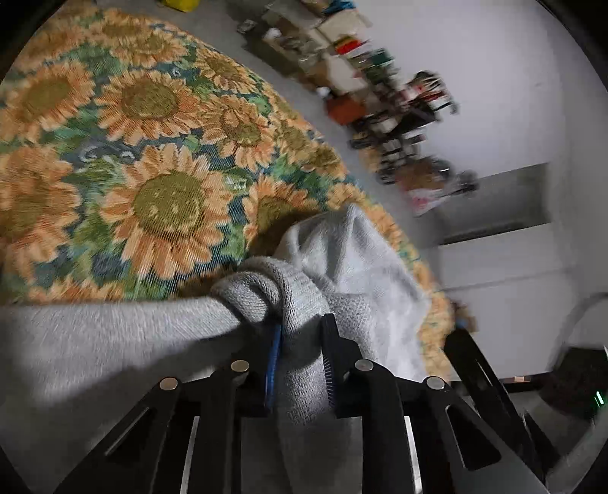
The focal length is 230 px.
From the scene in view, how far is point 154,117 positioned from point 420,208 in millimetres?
3137

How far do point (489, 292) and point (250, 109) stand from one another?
355.0cm

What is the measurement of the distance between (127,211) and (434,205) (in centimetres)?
321.7

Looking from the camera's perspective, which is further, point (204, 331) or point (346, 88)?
point (346, 88)

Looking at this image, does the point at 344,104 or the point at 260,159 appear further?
the point at 344,104

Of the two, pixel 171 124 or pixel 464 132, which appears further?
pixel 464 132

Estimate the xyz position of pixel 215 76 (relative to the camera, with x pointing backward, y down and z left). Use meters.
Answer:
(-0.202, -0.219, 0.102)

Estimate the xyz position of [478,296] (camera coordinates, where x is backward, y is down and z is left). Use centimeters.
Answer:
(-257.9, 51.1, -248.8)

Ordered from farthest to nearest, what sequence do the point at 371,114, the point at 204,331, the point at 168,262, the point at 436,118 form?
the point at 371,114
the point at 436,118
the point at 168,262
the point at 204,331

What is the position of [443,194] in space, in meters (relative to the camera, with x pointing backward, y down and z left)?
(-2.508, -0.828, -1.808)

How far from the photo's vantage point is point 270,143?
0.244 metres

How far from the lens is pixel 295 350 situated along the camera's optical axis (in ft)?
0.363

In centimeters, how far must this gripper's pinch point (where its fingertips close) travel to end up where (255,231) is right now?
11.0

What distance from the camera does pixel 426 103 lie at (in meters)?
1.302

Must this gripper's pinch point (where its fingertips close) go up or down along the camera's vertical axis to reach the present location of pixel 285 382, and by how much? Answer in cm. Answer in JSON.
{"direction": "down", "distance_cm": 2.6}

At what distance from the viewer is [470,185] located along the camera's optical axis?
7.851ft

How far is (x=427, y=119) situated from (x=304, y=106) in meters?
0.943

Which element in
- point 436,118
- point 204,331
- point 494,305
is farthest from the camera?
point 494,305

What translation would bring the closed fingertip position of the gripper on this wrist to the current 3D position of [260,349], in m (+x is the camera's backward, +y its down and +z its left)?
(0.038, 0.003, 0.017)

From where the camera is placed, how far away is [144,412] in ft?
0.161

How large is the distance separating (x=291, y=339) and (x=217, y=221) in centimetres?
12.1

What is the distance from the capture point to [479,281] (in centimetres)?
263.3

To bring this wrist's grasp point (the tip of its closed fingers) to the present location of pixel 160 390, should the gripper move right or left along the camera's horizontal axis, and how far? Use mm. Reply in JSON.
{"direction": "left", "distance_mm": 48}

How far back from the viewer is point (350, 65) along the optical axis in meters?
1.428

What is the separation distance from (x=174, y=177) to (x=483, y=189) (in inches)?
142.22

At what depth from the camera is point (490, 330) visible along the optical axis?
2.278m

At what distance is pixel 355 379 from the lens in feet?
0.250
